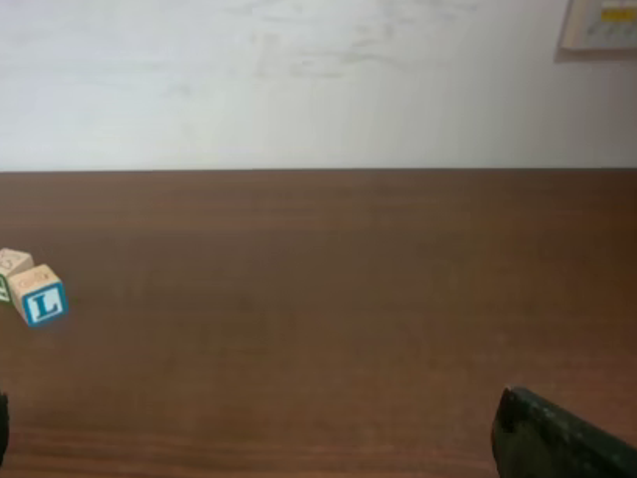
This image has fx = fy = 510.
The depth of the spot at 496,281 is 45 cm.
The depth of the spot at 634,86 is 64 cm.
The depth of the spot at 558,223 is 55 cm.
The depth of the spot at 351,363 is 35 cm.
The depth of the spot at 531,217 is 55 cm.
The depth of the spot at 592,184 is 63 cm.
